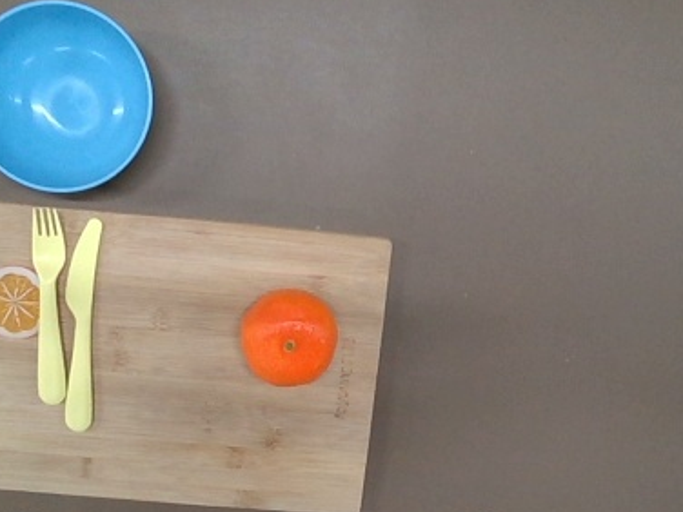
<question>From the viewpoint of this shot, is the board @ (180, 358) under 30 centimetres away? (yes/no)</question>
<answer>No</answer>
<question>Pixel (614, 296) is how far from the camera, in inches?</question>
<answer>The depth is 24.0 inches.</answer>
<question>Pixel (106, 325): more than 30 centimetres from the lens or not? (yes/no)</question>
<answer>Yes</answer>
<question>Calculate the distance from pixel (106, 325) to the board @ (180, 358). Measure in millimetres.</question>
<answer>About 65 millimetres, straight-line.</answer>
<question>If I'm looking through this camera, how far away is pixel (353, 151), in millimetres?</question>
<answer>About 569 millimetres from the camera.</answer>
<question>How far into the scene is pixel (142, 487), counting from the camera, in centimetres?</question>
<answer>The camera is 57.1 centimetres from pixel (142, 487).</answer>
